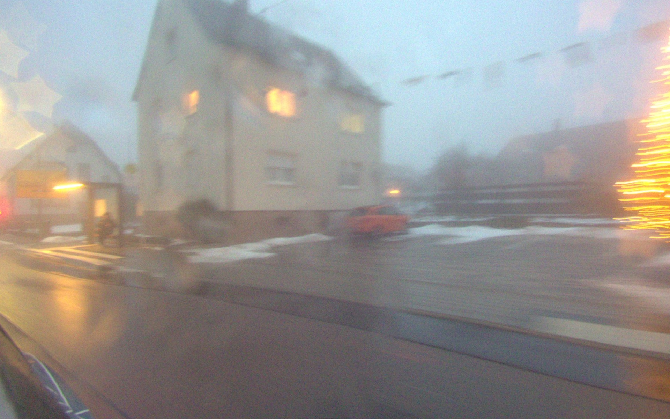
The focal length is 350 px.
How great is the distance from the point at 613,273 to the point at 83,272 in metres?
13.0

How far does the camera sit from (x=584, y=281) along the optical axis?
628cm

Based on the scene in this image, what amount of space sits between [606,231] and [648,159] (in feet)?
27.4

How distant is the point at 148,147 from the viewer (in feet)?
58.1

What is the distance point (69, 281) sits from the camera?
7.86 metres

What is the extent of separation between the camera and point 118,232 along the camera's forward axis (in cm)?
1344

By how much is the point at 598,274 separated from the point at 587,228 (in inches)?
318

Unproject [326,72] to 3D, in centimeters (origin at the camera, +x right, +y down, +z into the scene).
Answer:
(-1, -49, 130)

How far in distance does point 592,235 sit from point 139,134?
69.8ft

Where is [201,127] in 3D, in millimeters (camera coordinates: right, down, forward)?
(-919, -563, 2503)

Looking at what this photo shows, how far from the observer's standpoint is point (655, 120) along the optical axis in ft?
20.7

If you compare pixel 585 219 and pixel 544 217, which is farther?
pixel 544 217

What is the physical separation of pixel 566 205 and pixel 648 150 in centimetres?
1224

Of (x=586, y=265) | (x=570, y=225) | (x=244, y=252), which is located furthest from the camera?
(x=570, y=225)

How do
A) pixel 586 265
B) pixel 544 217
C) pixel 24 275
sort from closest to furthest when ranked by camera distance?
pixel 586 265, pixel 24 275, pixel 544 217

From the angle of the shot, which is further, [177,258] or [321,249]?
[321,249]

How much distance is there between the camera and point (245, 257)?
10.8 m

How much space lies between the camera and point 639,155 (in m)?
5.98

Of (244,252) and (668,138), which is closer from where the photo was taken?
(668,138)

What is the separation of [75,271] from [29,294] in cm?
1383

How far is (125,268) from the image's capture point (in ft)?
30.4

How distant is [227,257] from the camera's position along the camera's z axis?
1089 cm

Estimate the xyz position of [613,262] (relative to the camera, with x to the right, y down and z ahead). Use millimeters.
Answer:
(6287, 1152, 7699)
